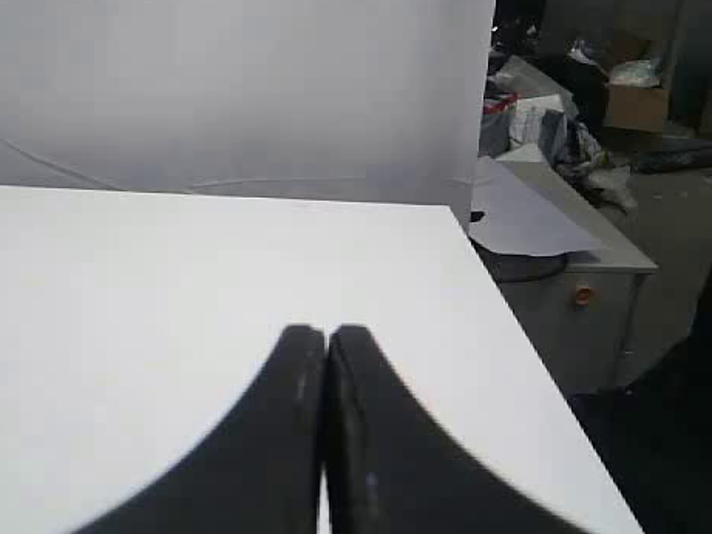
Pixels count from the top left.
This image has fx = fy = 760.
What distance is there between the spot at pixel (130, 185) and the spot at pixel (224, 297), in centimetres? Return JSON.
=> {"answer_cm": 31.6}
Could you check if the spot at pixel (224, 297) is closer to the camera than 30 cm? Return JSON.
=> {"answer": false}
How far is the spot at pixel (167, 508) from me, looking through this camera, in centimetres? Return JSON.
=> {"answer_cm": 6.7}
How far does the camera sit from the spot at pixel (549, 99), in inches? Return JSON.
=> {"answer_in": 100.8}
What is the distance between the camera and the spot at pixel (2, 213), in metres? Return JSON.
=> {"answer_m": 0.630}
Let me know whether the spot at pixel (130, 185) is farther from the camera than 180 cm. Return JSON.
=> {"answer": false}
